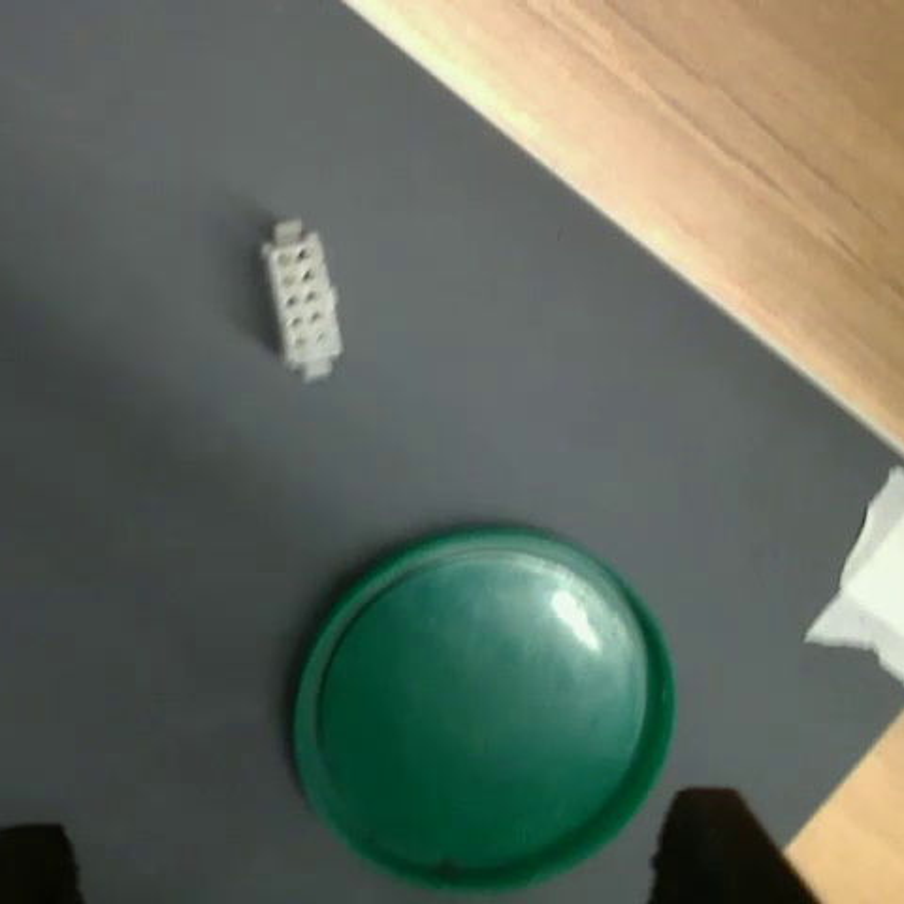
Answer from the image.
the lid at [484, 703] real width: 0.088m
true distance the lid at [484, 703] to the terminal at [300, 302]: 0.105m
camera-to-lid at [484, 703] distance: 0.266m
